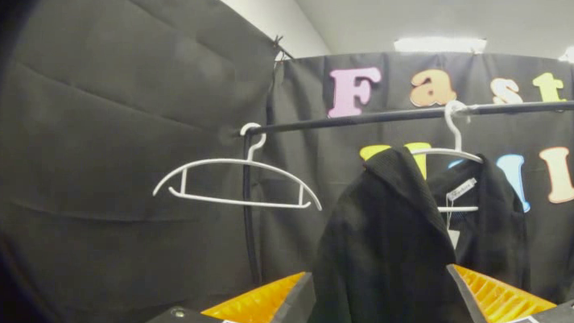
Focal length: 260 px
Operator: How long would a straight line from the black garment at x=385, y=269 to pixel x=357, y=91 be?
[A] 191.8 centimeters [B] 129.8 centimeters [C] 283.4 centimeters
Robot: B
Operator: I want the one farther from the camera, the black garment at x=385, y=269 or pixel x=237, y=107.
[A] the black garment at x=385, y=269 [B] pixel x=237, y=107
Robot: B
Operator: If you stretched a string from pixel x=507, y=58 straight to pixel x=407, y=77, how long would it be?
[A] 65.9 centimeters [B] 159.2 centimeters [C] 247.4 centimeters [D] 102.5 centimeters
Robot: A
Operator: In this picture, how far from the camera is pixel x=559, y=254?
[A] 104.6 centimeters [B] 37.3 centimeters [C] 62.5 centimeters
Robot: C
